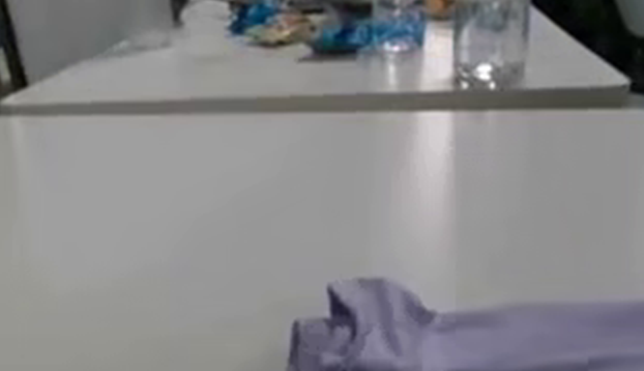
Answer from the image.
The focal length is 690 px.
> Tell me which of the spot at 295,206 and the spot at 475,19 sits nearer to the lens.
The spot at 295,206
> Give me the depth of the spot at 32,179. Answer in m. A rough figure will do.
0.47 meters
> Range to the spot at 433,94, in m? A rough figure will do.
0.62 meters
